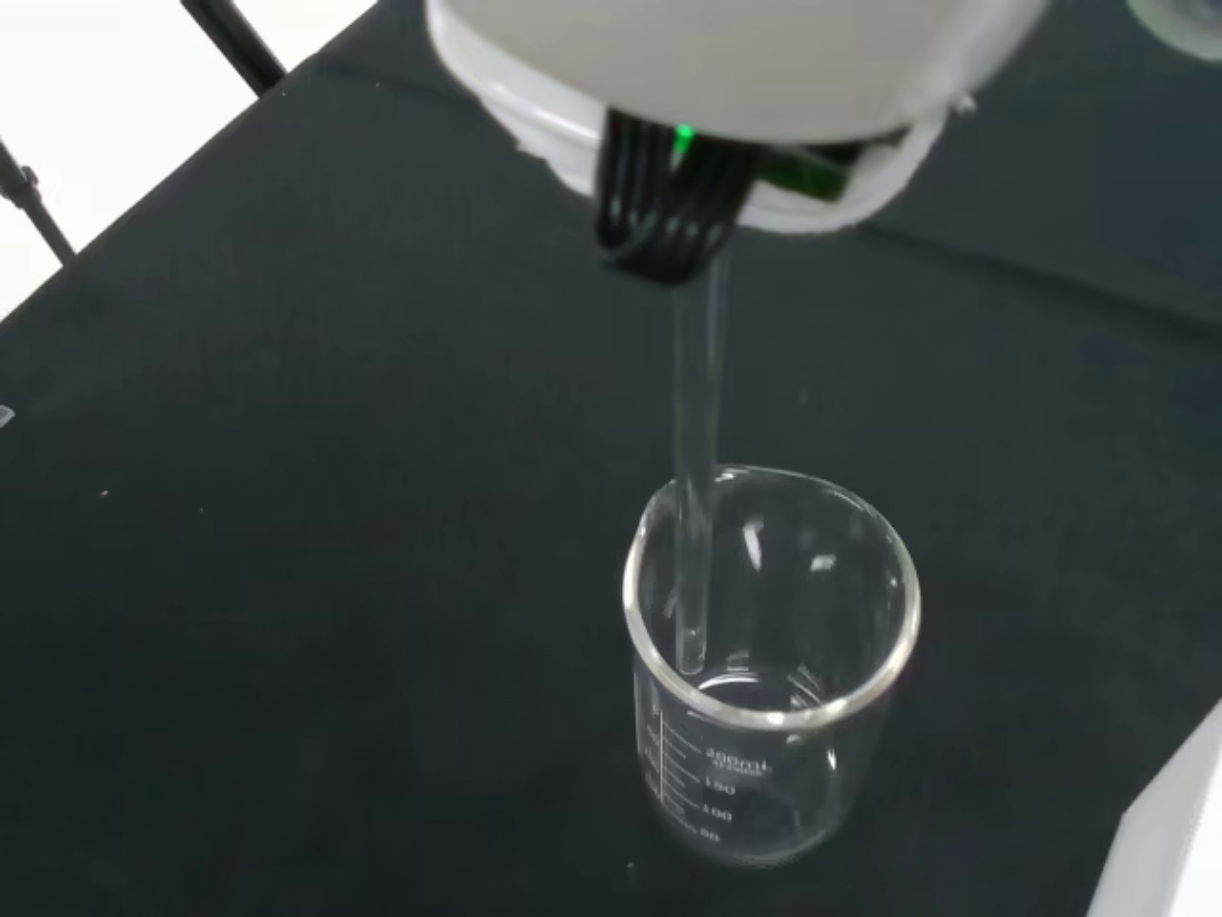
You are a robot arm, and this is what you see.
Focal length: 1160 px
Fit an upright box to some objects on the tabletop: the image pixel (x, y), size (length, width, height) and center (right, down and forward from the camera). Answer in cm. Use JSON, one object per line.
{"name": "clear glass beaker", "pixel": [760, 755], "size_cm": [6.8, 6.4, 9.7], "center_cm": [3.8, 5.9, 30.5]}

